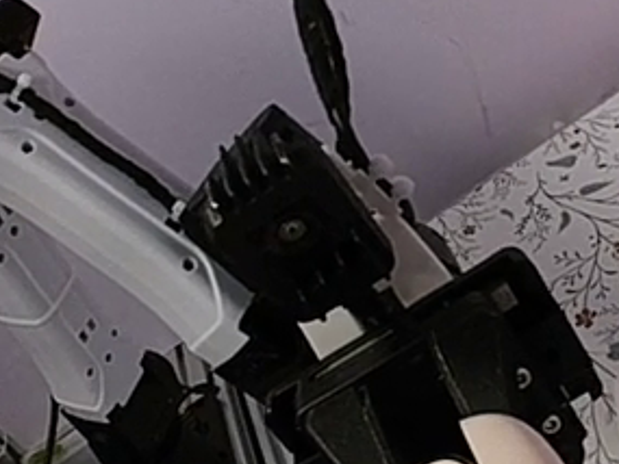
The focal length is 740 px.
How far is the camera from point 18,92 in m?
0.340

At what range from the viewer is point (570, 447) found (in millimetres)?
217

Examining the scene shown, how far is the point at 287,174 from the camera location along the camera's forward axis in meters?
0.183

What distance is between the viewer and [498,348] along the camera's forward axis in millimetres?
199

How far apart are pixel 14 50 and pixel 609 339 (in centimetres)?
42.9

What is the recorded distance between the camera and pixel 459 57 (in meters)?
0.746

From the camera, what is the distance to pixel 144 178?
0.350m

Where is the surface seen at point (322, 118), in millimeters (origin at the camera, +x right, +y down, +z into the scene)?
(12, -114, 738)

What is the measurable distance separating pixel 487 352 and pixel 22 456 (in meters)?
0.750

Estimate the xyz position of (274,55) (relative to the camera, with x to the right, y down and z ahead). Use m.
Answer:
(-0.036, -0.169, 0.702)

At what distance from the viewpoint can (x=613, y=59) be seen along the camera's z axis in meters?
0.788

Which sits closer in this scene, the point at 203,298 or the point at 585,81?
the point at 203,298

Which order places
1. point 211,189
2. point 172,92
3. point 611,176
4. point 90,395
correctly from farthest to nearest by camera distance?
point 172,92 → point 611,176 → point 90,395 → point 211,189

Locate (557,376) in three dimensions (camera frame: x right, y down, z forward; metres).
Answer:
(0.080, 0.048, 0.230)

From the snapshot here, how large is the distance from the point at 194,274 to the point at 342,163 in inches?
6.10

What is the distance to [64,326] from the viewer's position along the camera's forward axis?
0.460m

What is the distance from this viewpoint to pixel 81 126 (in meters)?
0.348

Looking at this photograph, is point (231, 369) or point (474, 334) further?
point (231, 369)

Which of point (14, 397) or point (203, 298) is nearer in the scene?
point (203, 298)

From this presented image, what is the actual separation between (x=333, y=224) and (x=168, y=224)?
168 mm

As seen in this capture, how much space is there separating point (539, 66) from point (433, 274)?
604mm

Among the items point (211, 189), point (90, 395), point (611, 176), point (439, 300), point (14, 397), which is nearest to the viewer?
point (211, 189)

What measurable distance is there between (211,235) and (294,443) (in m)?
0.091
